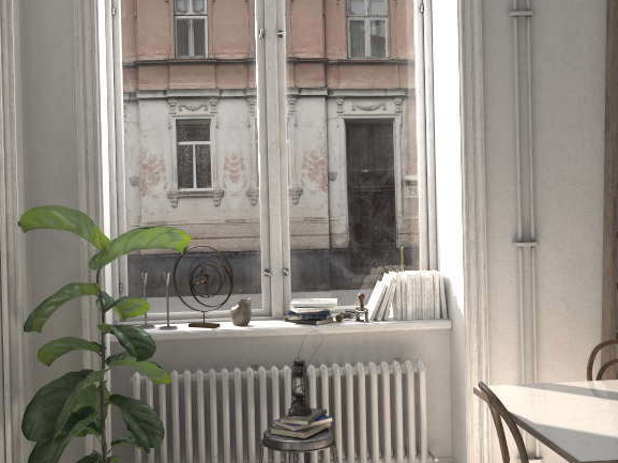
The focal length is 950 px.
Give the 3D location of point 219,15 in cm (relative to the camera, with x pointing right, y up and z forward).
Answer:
(-49, 118, 509)

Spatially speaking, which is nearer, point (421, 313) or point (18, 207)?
point (18, 207)

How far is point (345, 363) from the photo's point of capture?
497cm

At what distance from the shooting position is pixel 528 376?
4932mm

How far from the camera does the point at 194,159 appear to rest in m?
5.12

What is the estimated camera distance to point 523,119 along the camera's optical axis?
4848 mm

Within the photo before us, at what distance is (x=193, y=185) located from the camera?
513cm

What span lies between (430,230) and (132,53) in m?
1.89

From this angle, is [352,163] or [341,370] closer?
[341,370]

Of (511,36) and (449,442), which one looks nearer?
(511,36)

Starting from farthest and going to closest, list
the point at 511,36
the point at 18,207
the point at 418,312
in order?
the point at 418,312 → the point at 511,36 → the point at 18,207

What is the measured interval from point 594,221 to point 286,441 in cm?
194

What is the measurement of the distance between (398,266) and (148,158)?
1506 mm

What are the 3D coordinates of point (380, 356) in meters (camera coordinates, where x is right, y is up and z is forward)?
(0.38, -0.66, 5.10)

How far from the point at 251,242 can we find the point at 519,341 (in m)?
1.50

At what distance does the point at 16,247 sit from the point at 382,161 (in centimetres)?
217

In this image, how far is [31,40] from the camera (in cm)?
447

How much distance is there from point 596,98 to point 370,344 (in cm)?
172

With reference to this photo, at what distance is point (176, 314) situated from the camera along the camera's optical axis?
16.9ft

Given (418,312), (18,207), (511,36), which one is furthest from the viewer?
(418,312)

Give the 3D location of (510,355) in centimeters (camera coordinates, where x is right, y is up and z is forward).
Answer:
(102, -63, 491)

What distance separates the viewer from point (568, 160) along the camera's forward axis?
490cm

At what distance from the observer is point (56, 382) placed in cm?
400
